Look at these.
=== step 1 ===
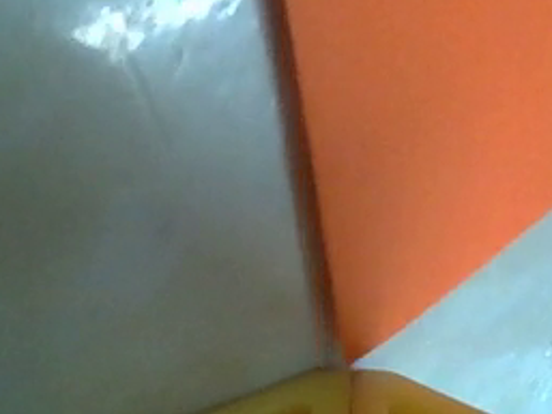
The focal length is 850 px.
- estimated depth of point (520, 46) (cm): 8.5
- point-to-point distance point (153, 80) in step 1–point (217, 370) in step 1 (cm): 3.2
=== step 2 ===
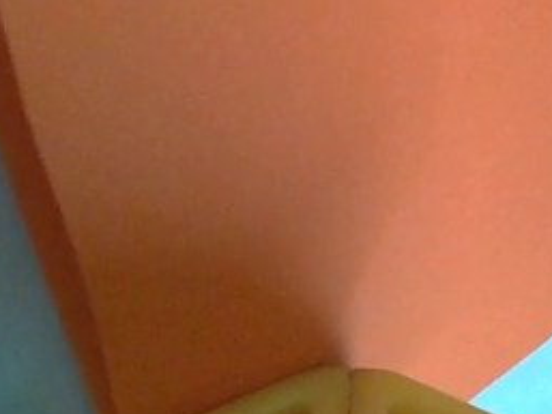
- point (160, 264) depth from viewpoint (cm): 7.5
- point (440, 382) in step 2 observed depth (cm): 10.5
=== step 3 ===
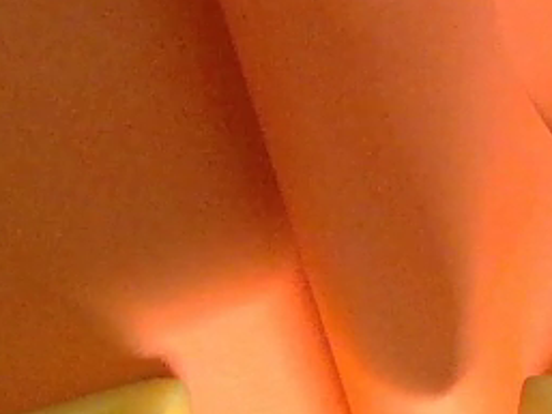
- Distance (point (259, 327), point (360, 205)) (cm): 2.5
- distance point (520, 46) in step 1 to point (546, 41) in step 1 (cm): 0.4
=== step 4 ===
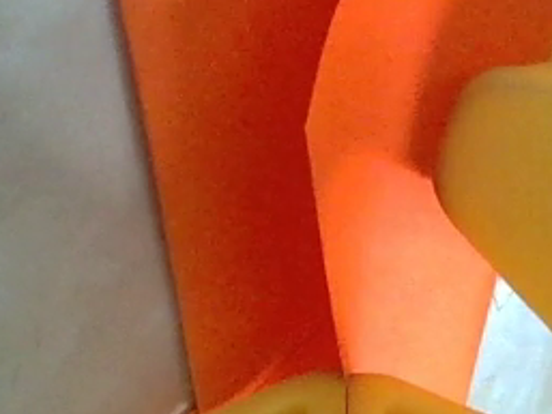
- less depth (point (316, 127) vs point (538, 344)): point (316, 127)
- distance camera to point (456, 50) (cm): 8.8
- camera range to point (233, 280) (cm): 9.6
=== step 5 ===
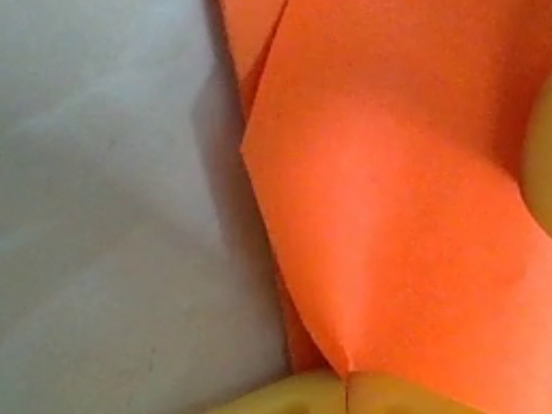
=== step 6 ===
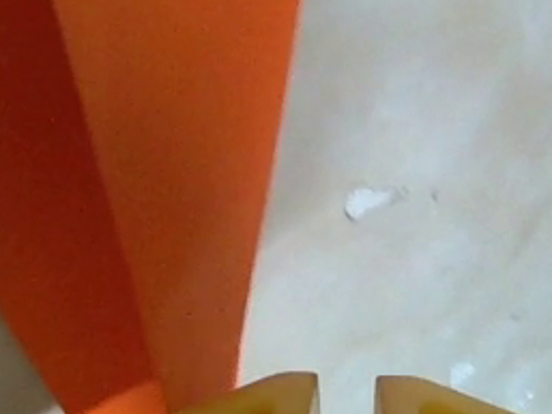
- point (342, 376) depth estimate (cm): 13.3
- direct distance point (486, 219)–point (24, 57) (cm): 8.7
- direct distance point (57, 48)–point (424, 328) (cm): 8.7
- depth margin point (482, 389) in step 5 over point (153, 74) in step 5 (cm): 2.9
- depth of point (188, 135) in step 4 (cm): 8.5
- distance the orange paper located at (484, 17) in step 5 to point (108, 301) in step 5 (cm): 4.4
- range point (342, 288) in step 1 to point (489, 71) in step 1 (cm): 2.6
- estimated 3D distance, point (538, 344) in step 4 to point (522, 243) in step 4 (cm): 12.0
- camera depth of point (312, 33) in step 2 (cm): 7.4
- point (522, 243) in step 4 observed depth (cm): 8.0
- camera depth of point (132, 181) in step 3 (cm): 7.9
